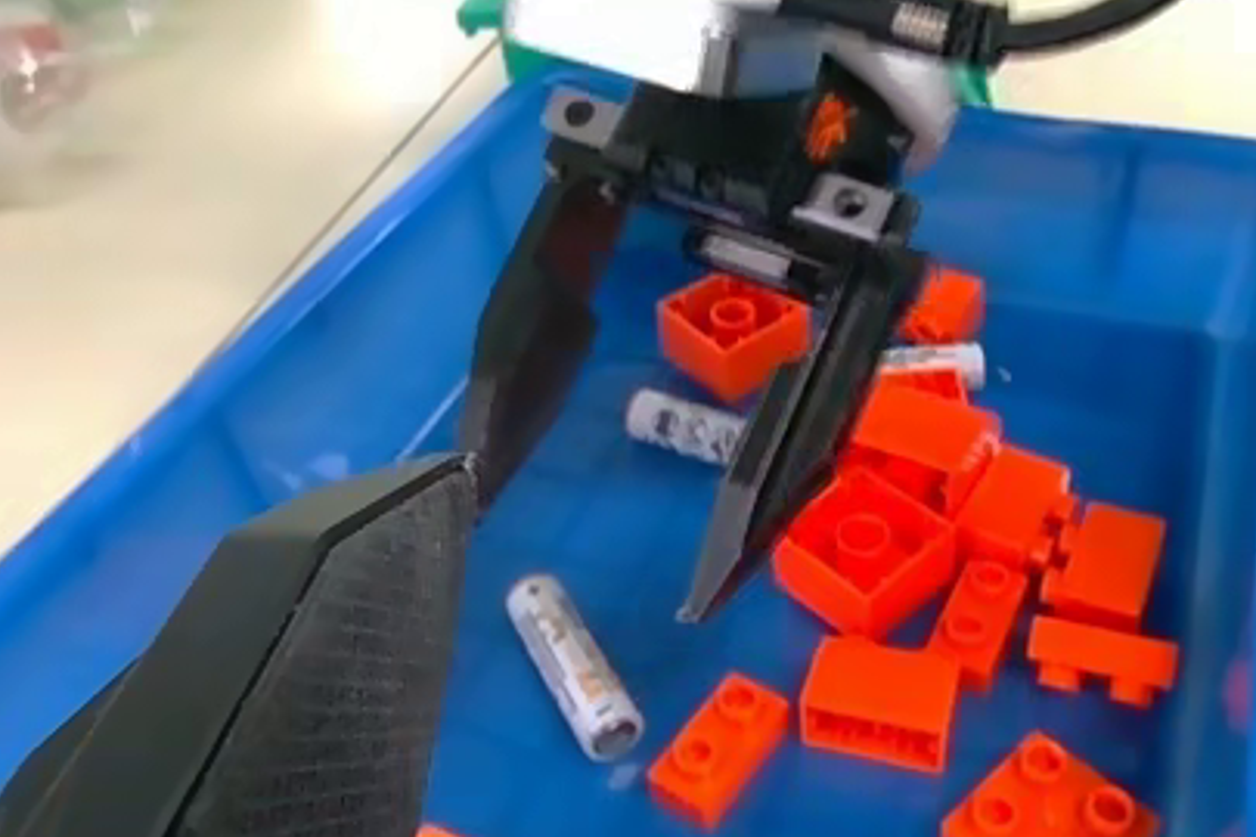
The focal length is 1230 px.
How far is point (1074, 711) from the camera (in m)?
0.25
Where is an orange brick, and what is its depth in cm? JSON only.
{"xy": [1046, 832], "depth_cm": 22.1}
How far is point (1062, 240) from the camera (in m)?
0.35
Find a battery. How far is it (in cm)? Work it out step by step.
Location: (562, 649)
Edge pixels: (521, 582), (625, 754)
Span in the image = sqrt((625 - 521)**2 + (754 - 582)**2) = 201 px
True span ~ 4.5 cm
Depth = focal length * true span / span in the image = 1230 * 4.5 / 201 = 27.5 cm
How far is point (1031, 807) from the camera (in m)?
0.23
